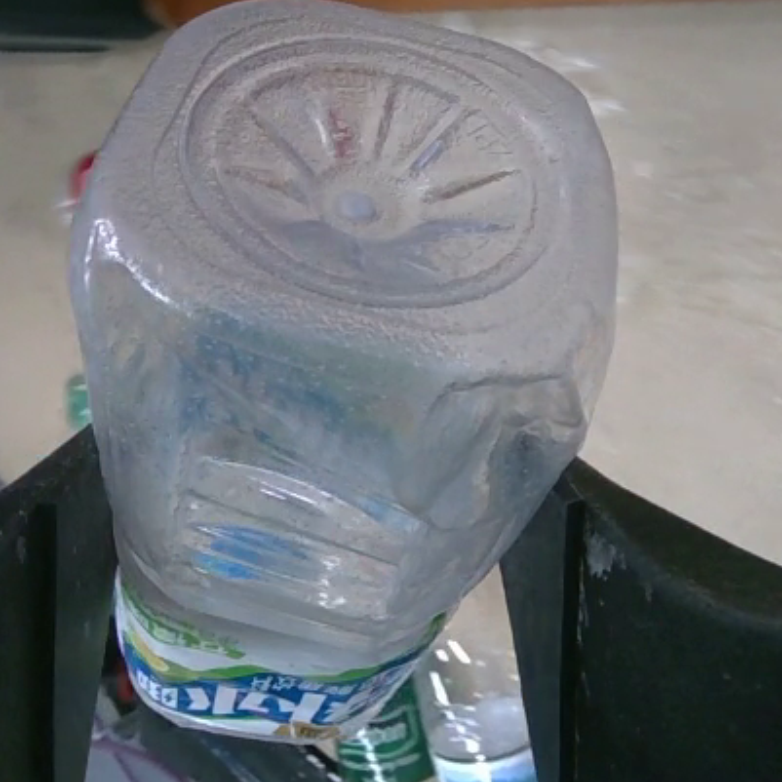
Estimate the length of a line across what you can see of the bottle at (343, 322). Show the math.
True span ≈ 11.5 cm
Endpoints: (343, 6), (343, 726)
Span in the image = 726 - 6 = 720 px
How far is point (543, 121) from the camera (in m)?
0.106
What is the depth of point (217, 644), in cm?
13.3
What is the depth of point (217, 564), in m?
0.117
